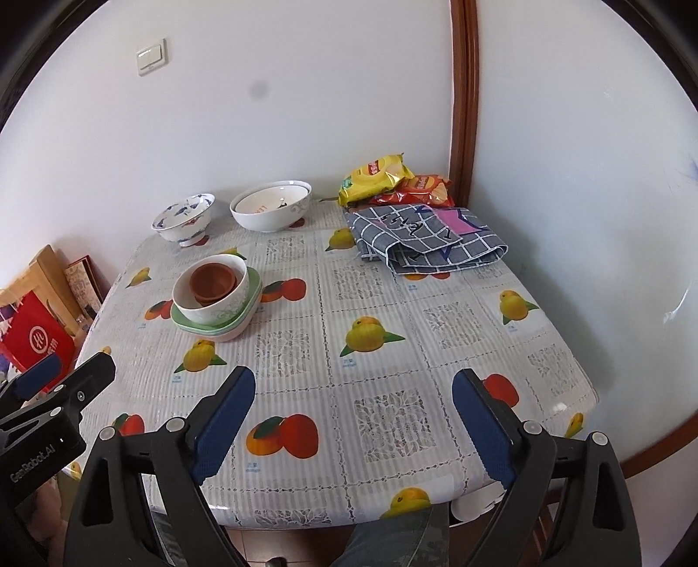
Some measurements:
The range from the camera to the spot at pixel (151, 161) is 514mm.
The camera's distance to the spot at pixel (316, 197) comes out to 712mm.
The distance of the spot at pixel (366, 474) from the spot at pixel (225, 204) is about 722mm.
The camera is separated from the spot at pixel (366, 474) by 232mm.
